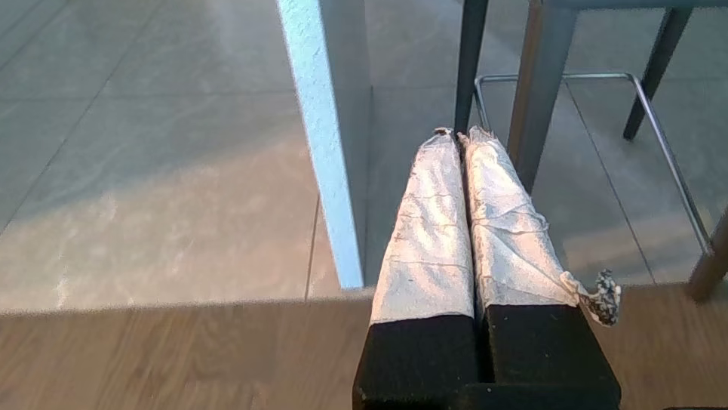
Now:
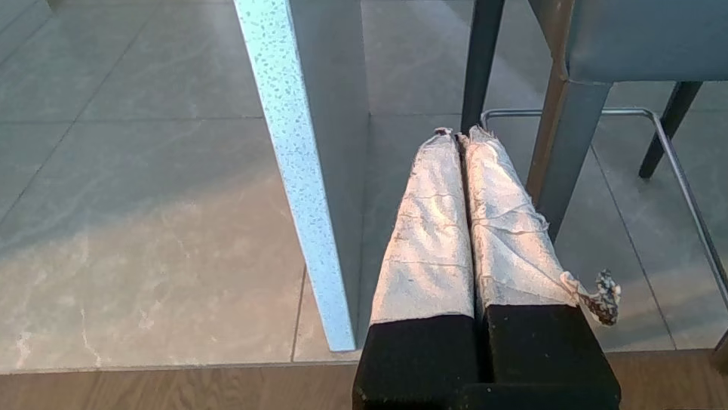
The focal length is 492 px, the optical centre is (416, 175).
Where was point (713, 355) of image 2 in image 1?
[687, 286]
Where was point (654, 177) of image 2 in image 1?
[637, 139]
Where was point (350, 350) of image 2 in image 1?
[359, 287]
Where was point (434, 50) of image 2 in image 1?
[431, 30]
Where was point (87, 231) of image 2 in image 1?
[113, 192]
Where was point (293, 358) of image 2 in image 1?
[307, 295]
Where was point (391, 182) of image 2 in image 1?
[392, 147]
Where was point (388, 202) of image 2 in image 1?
[391, 167]
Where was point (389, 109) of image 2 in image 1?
[390, 83]
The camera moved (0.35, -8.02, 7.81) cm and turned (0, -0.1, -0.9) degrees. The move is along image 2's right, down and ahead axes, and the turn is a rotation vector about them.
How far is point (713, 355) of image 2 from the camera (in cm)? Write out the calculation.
In image 1: (687, 286)
Lens distortion: small
Without the rotation = (687, 286) rotated by (0, 0.1, 0.9) degrees = (686, 290)
Shift in y = 290 - 355 = -65 px
Pixels from centre = 290 - 175 = 115 px
Depth = (focal length * move down - pixels from centre * move ahead) / shift = (492 * (-8.02) - 115 * 7.81) / (-65) = (-3945.84 - 898.15) / (-65) = -4843.99 / (-65) = 74.5 cm
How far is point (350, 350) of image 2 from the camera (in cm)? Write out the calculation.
In image 1: (359, 287)
Lens distortion: small
Without the rotation = (359, 287) rotated by (0, 0.1, 0.9) degrees = (358, 286)
Shift in y = 286 - 350 = -64 px
Pixels from centre = 286 - 175 = 111 px
Depth = (focal length * move down - pixels from centre * move ahead) / shift = (492 * (-8.02) - 111 * 7.81) / (-64) = (-3945.84 - 866.91) / (-64) = -4812.75 / (-64) = 75.2 cm
